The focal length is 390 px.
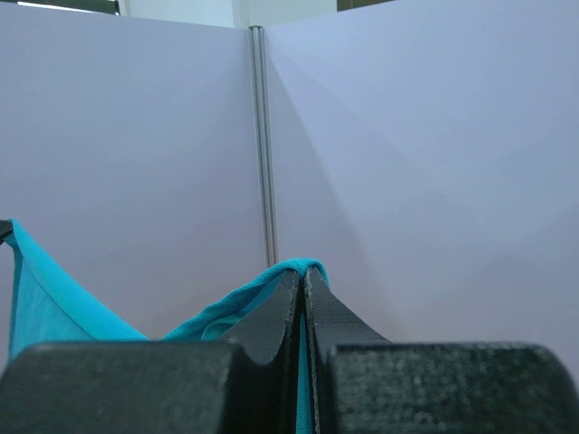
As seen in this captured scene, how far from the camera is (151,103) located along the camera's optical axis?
0.664 m

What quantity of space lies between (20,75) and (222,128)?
331 mm

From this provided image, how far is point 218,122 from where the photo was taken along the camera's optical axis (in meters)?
0.762

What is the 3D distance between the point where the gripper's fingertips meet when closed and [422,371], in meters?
0.118

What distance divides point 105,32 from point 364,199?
0.492 m

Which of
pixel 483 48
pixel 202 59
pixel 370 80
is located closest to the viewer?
pixel 483 48

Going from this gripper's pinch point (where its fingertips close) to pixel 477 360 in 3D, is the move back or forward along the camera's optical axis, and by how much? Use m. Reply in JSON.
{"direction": "back", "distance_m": 0.117}

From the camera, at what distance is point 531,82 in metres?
0.485

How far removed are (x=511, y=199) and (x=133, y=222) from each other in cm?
59.5

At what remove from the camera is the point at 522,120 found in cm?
50.1

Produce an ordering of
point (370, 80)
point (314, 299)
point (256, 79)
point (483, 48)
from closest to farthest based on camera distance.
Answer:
point (314, 299)
point (483, 48)
point (370, 80)
point (256, 79)

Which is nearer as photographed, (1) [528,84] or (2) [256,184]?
(1) [528,84]

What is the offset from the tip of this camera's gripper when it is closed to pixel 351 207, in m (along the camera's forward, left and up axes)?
(0.565, -0.109, 0.034)

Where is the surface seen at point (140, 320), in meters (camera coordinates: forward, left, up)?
(0.703, 0.264, -0.185)

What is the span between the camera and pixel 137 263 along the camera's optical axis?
0.687 meters

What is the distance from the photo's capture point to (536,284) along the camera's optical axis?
1.734 feet

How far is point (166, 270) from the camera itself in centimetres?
72.7

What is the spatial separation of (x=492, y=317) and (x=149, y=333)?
58.4cm

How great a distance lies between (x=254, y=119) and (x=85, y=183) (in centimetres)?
35.6

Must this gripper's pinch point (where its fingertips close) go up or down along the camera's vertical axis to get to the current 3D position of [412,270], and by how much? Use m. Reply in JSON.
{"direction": "down", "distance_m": 0.075}

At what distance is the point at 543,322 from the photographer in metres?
0.532

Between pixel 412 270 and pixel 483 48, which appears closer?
pixel 483 48

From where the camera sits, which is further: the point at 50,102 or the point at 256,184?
the point at 256,184

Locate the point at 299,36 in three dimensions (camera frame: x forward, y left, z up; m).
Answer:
(0.713, -0.019, 0.333)

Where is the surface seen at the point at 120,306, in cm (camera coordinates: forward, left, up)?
(67.5, 28.7, -15.3)

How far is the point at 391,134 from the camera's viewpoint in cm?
63.1

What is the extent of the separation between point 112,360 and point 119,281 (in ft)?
2.290
